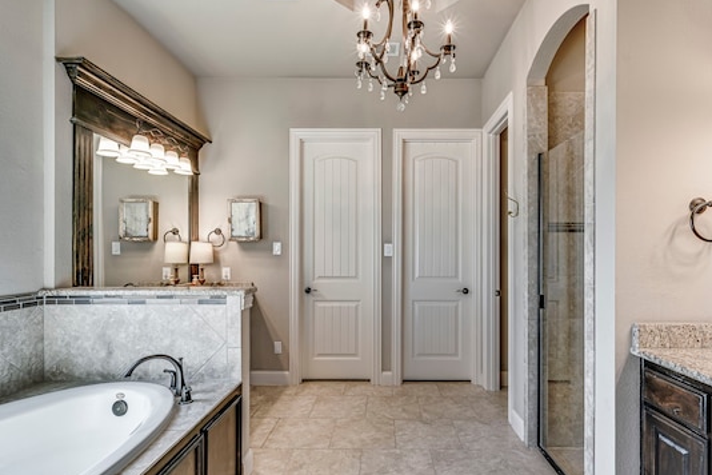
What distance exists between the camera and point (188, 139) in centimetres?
370

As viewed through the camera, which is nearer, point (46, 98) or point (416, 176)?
point (46, 98)

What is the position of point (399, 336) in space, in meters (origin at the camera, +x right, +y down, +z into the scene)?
(0.41, 0.93, 3.80)

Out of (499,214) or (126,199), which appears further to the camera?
(499,214)

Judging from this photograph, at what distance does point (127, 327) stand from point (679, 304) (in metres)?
2.66

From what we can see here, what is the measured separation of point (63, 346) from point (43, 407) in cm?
51

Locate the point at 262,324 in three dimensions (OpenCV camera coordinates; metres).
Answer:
(-0.86, 0.82, 3.90)

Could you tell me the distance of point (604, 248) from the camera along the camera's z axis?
1675mm

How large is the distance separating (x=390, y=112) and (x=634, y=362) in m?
2.95

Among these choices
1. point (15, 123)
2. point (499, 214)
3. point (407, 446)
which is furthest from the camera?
point (499, 214)

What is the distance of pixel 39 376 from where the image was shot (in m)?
2.30

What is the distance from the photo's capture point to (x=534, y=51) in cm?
247

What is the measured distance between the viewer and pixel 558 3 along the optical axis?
214 cm

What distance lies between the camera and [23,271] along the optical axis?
88.2 inches

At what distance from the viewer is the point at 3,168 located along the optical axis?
2.14m

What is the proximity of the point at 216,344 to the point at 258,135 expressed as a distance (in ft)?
7.47

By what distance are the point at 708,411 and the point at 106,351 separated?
107 inches

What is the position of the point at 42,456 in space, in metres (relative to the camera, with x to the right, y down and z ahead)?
(-1.32, 0.93, 1.82)

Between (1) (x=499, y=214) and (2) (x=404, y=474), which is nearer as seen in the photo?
(2) (x=404, y=474)

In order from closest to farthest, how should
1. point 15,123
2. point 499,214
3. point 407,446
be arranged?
point 15,123, point 407,446, point 499,214

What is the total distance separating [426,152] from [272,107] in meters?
1.49

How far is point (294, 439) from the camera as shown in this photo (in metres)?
2.75

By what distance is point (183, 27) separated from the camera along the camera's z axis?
318cm
